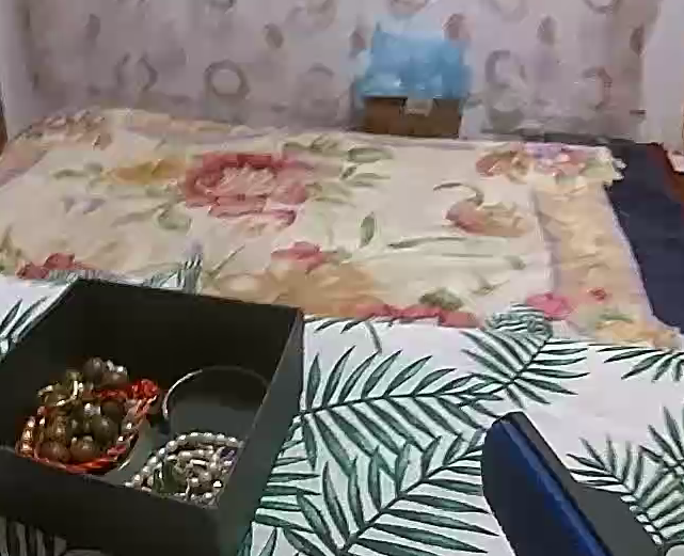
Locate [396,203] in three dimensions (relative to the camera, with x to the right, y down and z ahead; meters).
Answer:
(0.102, -0.136, 1.208)

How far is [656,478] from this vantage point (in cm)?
29.6

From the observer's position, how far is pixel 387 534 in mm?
274

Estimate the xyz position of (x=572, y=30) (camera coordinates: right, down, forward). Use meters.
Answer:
(0.768, -0.766, 1.921)

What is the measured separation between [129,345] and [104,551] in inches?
4.86

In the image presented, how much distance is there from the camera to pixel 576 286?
968mm

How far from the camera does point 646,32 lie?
189.3cm

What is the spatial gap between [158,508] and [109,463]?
70 mm

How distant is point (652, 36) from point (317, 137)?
129.9cm

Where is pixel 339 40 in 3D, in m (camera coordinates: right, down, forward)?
(0.011, -0.768, 2.048)

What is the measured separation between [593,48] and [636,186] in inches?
34.85

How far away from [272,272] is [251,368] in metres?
0.629

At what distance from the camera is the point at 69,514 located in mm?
242

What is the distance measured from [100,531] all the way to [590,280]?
892 mm

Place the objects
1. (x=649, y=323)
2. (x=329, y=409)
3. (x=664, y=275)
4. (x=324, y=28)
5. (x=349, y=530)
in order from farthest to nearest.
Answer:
1. (x=324, y=28)
2. (x=664, y=275)
3. (x=649, y=323)
4. (x=329, y=409)
5. (x=349, y=530)

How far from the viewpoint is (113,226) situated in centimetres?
108.2

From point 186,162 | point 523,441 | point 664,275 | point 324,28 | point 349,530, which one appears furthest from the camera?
point 324,28

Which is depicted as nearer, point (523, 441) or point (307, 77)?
point (523, 441)

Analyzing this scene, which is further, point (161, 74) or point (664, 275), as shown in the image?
point (161, 74)

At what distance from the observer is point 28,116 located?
2.235 m

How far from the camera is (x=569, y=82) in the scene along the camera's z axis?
2.003 metres

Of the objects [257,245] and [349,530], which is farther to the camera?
[257,245]

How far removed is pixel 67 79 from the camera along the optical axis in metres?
2.154
